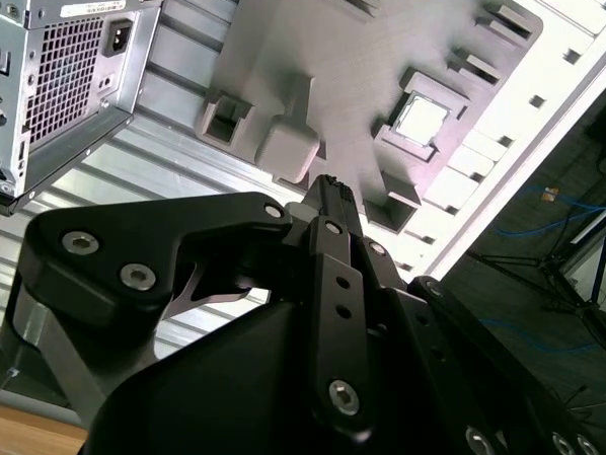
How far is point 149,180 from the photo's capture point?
0.392m

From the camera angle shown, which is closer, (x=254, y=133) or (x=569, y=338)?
(x=254, y=133)

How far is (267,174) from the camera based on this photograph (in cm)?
38.7

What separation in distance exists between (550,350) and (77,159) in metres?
1.933

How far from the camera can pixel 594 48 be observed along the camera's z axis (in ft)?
1.045

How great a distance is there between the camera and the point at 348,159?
0.368 meters

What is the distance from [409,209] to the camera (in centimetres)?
35.5

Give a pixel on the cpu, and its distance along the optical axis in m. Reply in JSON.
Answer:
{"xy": [422, 119], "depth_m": 0.333}

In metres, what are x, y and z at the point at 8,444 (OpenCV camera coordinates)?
(-0.637, 0.470, 0.852)

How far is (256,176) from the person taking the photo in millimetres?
388

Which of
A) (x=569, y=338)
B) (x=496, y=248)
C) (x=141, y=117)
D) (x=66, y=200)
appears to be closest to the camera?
(x=141, y=117)

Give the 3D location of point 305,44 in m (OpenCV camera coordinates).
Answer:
(0.002, -0.145, 0.317)

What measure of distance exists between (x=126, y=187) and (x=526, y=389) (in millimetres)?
388

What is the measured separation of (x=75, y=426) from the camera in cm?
85.8

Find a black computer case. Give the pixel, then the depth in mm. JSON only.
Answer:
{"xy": [57, 76], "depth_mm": 231}

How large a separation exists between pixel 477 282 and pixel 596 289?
416mm

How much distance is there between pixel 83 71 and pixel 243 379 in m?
0.267

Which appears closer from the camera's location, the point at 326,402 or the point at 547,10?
the point at 326,402

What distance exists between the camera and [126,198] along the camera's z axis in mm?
404

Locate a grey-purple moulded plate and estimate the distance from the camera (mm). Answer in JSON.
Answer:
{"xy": [310, 35], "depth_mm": 314}
